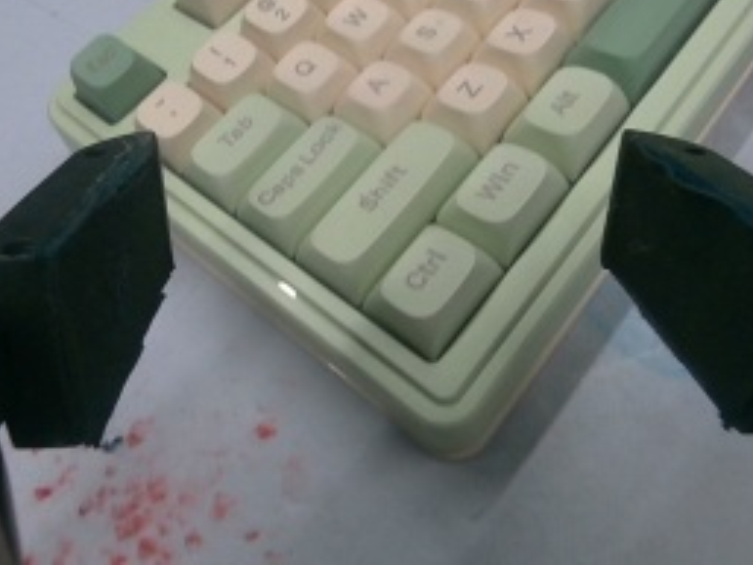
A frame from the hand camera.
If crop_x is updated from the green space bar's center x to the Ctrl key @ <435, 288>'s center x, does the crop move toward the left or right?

Left

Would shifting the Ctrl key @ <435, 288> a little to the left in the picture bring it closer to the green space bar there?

No

